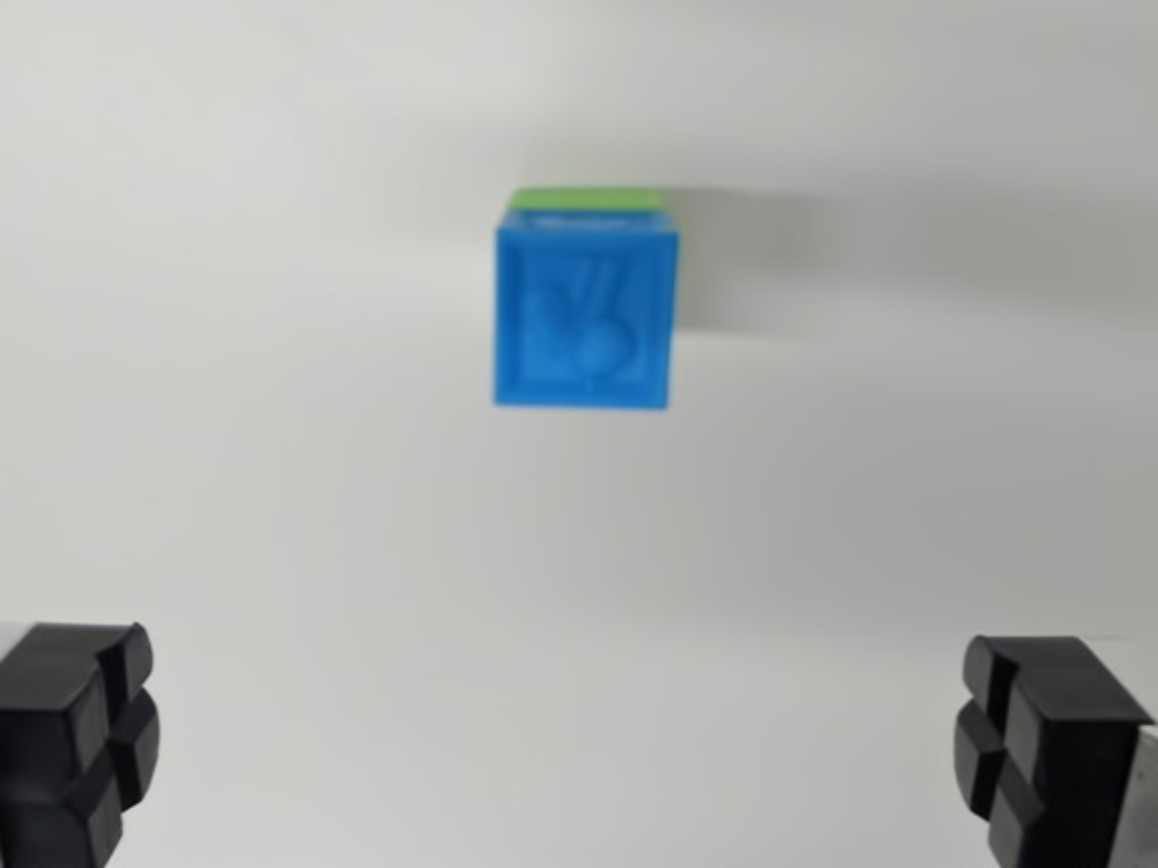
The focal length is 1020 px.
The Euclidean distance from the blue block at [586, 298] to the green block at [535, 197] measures 0.081m.
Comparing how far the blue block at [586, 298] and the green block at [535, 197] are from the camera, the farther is the green block.
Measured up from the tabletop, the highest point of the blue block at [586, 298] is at 0.106m.
